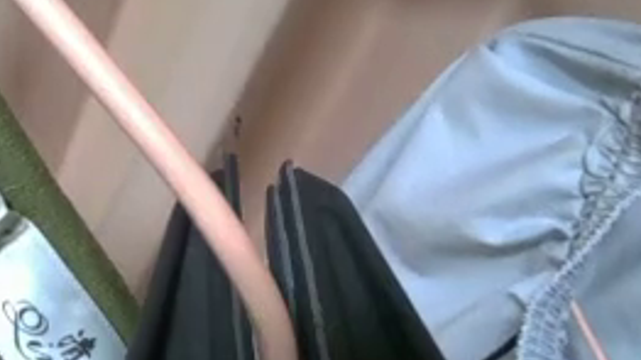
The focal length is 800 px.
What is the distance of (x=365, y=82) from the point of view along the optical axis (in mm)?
606

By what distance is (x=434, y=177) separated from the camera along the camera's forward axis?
1.562ft

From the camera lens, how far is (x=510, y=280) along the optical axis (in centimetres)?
43.5

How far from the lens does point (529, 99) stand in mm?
442

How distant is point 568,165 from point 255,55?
0.742 feet

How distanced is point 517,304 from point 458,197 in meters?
0.073

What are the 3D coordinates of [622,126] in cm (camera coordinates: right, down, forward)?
(13.8, -2.4, 39.6)

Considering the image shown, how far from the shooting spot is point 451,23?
55.5cm

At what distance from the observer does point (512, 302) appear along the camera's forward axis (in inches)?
16.65

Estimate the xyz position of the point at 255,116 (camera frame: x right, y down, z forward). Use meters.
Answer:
(-0.053, -0.051, 0.649)

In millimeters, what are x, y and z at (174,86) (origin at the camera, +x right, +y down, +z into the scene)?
(-106, -67, 575)

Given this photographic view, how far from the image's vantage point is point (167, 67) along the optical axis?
616 millimetres

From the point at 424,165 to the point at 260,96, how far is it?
0.196 meters

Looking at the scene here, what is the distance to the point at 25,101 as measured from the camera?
0.791 meters

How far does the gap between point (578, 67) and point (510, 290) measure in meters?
0.118

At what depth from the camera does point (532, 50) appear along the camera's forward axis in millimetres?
456
